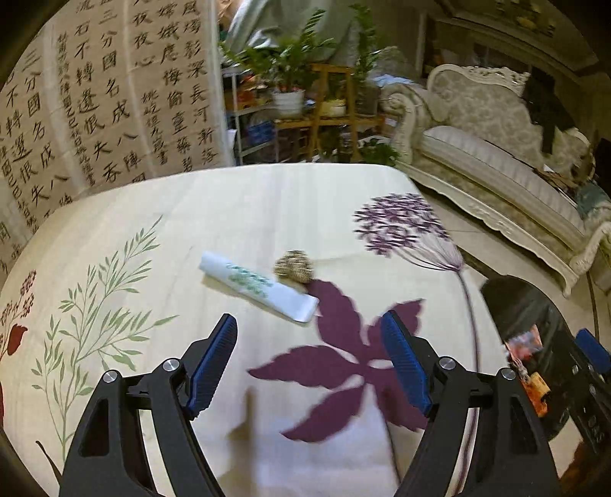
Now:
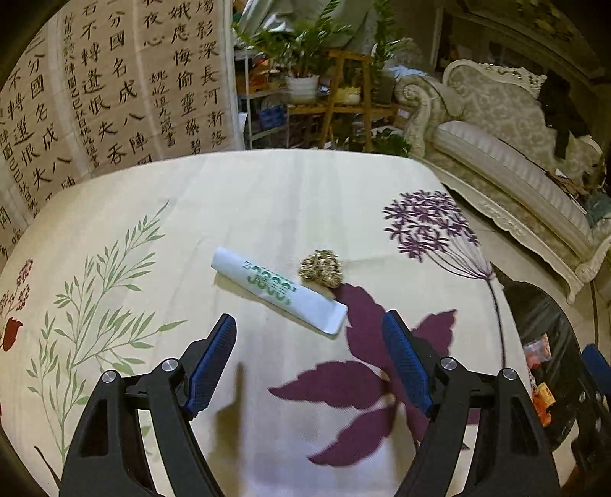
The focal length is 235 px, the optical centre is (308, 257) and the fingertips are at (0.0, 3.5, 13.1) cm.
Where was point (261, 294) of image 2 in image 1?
[241, 290]
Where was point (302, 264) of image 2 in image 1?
[277, 263]
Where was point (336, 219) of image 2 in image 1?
[311, 224]
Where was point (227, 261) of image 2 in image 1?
[213, 263]
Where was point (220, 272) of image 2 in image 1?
[207, 273]
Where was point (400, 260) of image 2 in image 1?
[368, 257]
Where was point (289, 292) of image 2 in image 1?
[265, 287]
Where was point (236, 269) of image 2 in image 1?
[220, 269]
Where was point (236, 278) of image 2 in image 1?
[221, 277]
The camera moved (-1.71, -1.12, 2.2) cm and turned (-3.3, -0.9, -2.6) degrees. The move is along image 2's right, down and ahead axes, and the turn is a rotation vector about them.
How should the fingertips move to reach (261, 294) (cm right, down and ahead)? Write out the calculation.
Same point in image 1: (241, 290)
Lens distortion: small
Corrected for the turn = (241, 290) rotated by (3.3, 0.9, 2.6) degrees = (244, 273)
Parallax in y = 273 - 294 = -21 px
Pixels from centre = 273 - 257 = 16 px
Depth = (focal length * move down - pixels from centre * move ahead) / parallax = (235 * (-1.12) - 16 * 2.2) / (-21) = (-263.2 - 35.2) / (-21) = -298.4 / (-21) = 14.2 cm
Right of the camera = (x - centre x) * depth / focal length = (261 - 308) * 14.2 / 235 = -2.8 cm
Down from the camera = (y - centre y) * depth / focal length = (294 - 257) * 14.2 / 235 = 2.2 cm
From the fingertips = (right, down, depth) - fingertips = (-2.8, 2.2, 14.2) - (0.0, 3.5, 13.1) = (-2.8, -1.3, 1.1) cm
Would closing now pinch that exact spot? maybe
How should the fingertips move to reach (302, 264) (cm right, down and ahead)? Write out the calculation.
Same point in image 1: (277, 263)
Lens distortion: small
Corrected for the turn = (277, 263) rotated by (3.3, 0.9, 2.6) degrees = (281, 248)
Parallax in x = 281 - 302 = -21 px
Pixels from centre = 281 - 308 = -27 px
Depth = (focal length * move right - pixels from centre * move ahead) / parallax = (235 * (-1.71) - (-27) * 2.2) / (-21) = (-401.85 - (-59.4)) / (-21) = -342.45 / (-21) = 16.3 cm
Right of the camera = (x - centre x) * depth / focal length = (302 - 308) * 16.3 / 235 = -0.4 cm
Down from the camera = (y - centre y) * depth / focal length = (264 - 257) * 16.3 / 235 = 0.5 cm
From the fingertips = (right, down, depth) - fingertips = (-0.4, 0.5, 16.3) - (0.0, 3.5, 13.1) = (-0.4, -3.0, 3.2) cm
Would closing now pinch that exact spot? no
